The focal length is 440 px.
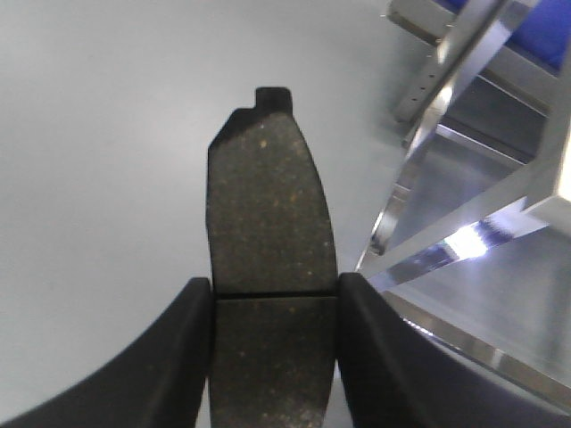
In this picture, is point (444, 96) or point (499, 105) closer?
point (444, 96)

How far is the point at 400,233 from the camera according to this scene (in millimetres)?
1141

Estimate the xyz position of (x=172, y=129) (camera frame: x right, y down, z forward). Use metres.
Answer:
(-0.266, -0.176, 1.142)

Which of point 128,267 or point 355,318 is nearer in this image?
point 355,318

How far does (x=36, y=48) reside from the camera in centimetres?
118.2

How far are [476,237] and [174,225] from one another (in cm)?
72.8

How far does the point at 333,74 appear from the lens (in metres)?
1.258

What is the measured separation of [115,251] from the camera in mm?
1030

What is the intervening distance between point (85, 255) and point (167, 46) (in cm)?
60.2

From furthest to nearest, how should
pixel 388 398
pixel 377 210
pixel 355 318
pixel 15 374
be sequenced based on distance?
pixel 377 210 → pixel 15 374 → pixel 355 318 → pixel 388 398

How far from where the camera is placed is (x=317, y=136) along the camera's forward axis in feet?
3.937

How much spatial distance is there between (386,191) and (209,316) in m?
1.097

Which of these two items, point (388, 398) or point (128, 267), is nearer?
point (388, 398)

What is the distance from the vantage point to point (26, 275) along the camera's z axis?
3.268 feet

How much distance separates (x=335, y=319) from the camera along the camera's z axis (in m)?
0.118

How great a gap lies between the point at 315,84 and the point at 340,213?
379 mm

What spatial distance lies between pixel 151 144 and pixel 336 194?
495 millimetres

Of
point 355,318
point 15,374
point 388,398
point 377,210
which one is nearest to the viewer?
point 388,398

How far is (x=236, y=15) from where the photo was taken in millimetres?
1283

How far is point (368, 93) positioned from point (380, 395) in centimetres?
123.5

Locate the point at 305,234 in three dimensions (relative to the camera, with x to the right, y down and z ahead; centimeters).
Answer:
(0.8, 1.0, 12.0)

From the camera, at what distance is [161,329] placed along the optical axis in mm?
97

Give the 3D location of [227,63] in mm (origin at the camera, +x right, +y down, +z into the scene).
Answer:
(-132, -372, 1226)
